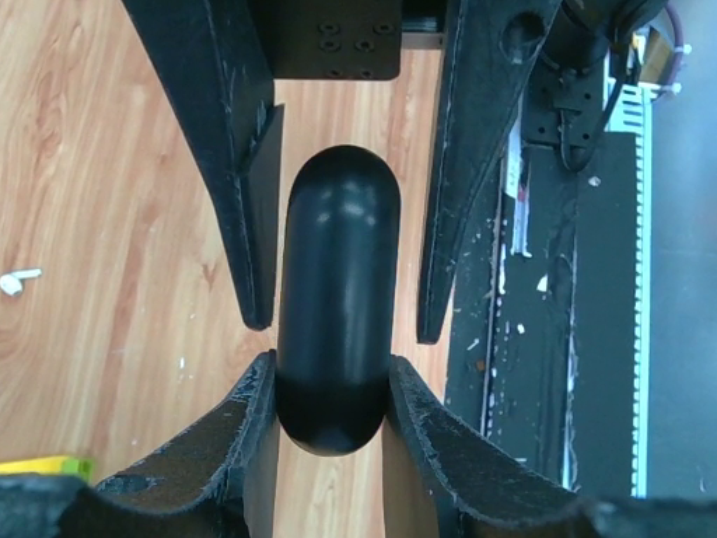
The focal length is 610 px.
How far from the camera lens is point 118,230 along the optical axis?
19.68 inches

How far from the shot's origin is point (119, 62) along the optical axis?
1.774 ft

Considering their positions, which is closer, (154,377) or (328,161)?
(328,161)

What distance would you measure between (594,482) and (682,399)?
103 millimetres

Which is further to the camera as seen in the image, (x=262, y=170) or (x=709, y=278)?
(x=709, y=278)

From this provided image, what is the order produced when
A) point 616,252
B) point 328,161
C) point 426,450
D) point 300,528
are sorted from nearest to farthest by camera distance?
point 426,450 → point 328,161 → point 300,528 → point 616,252

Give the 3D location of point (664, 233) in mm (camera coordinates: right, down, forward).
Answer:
(265, -31, 535)

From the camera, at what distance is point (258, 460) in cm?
9.5

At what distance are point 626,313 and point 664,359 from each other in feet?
0.16

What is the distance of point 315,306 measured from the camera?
0.396 feet

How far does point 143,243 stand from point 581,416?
38.5cm

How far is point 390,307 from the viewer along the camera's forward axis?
127 millimetres

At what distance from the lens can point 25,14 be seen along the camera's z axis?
546mm

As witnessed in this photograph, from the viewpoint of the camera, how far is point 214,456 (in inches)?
3.29

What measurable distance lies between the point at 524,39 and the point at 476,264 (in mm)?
407

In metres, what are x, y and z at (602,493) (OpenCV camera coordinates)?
(0.191, 0.176, 0.471)

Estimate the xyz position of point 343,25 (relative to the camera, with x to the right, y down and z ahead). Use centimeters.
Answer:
(-0.4, -6.2, 15.9)

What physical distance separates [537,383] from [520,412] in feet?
0.09

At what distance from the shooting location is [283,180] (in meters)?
0.52

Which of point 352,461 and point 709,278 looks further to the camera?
point 709,278

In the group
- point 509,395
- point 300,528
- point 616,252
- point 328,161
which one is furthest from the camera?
point 616,252

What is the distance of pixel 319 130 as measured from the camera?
1.763 feet

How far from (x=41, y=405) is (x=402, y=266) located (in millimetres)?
309
